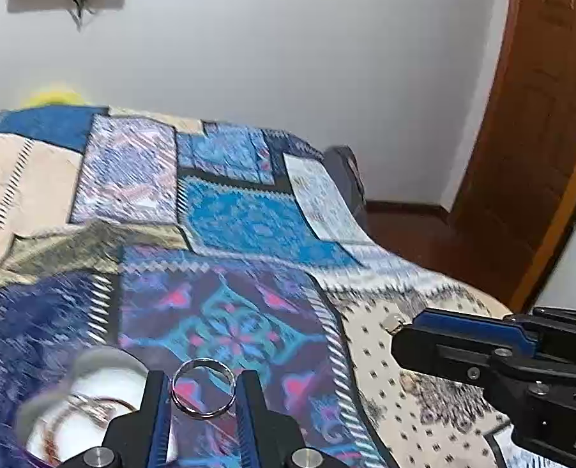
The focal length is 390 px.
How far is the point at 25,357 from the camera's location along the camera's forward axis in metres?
0.22

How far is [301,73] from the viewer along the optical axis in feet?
5.02

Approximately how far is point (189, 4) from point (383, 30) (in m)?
0.84

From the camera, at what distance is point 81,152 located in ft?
2.00

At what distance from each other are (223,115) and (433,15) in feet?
3.80

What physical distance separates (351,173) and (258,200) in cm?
103.9

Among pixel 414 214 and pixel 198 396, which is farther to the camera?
pixel 414 214

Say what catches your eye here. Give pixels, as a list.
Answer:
- wooden door (549, 97)
- silver ring (204, 387)

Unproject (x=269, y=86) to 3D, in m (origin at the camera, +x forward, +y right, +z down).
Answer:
(1.508, -0.052, -0.594)

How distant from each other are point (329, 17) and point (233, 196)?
1158 mm

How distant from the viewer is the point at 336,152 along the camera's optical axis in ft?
5.57

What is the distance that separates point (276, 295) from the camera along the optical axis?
360 millimetres

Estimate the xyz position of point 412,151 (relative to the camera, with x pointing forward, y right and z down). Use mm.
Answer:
(2007, 678, -446)

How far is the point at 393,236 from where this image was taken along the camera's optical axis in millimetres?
1954

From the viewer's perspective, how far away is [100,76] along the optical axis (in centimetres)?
120.7

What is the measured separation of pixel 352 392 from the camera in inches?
12.19

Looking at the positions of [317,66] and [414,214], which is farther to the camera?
[414,214]

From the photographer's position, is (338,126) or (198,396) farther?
(338,126)
